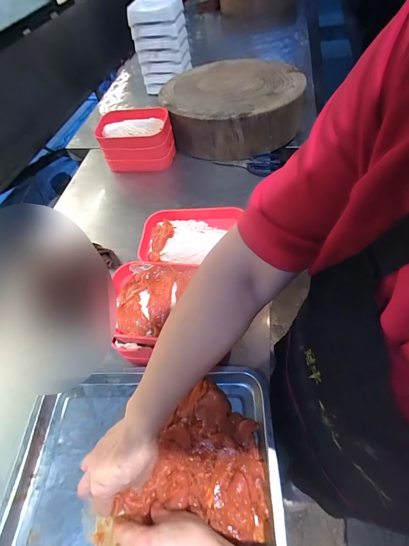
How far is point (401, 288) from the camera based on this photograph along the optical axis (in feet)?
0.616

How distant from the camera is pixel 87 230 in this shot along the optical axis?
0.655 meters

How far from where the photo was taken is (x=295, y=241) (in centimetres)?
24.2

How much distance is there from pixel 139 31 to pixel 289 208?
3.022 feet

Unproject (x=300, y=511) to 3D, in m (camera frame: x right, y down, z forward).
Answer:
(0.304, 0.752, 0.913)

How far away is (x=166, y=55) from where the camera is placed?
2.851ft

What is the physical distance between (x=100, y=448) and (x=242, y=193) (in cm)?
58.6

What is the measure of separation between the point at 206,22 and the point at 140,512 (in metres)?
1.832

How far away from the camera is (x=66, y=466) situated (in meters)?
0.401

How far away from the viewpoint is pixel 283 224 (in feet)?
0.800

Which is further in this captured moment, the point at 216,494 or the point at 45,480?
the point at 45,480

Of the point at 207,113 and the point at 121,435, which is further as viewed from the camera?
the point at 207,113

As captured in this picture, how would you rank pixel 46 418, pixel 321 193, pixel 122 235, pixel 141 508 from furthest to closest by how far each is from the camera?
1. pixel 122 235
2. pixel 46 418
3. pixel 141 508
4. pixel 321 193

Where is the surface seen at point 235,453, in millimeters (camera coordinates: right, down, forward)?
(40, 232, 373)

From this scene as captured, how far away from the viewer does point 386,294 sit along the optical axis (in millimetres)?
208

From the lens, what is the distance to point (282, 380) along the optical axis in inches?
27.26

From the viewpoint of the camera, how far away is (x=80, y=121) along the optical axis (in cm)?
191.6

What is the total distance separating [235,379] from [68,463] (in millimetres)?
261

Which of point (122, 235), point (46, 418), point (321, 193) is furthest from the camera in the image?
point (122, 235)

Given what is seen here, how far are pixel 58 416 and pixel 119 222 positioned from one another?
0.400 metres

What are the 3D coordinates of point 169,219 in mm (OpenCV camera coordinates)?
(-63, -97, 524)

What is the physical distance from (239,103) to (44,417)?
0.780 meters

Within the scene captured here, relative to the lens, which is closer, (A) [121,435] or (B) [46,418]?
(A) [121,435]
